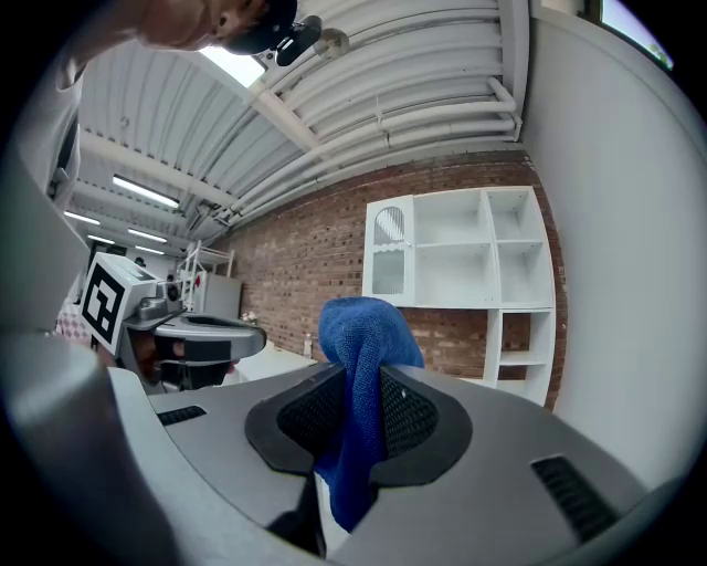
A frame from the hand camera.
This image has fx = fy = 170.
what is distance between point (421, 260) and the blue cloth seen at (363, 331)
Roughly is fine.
About 98 cm
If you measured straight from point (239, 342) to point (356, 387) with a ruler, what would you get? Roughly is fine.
About 12 cm
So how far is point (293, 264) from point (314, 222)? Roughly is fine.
About 51 cm
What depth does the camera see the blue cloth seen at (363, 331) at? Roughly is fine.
About 11 cm
